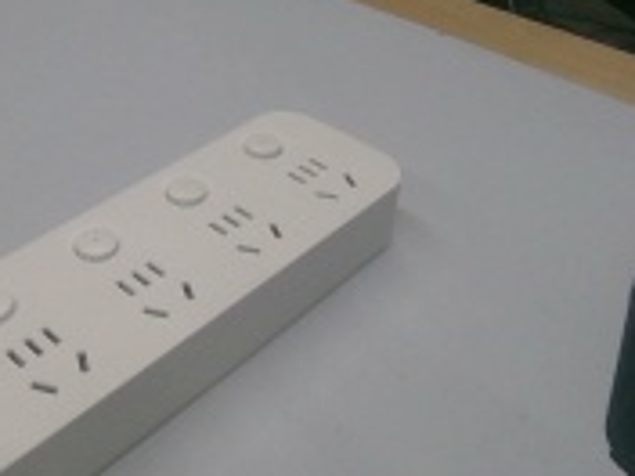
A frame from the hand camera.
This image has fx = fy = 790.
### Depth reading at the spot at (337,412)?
The spot at (337,412) sits about 25.8 cm away.

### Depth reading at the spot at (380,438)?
The spot at (380,438) sits about 25.3 cm away.

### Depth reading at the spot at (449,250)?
The spot at (449,250) sits about 32.9 cm away.

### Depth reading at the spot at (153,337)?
The spot at (153,337) sits about 22.7 cm away.

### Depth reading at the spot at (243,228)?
The spot at (243,228) sits about 27.1 cm away.

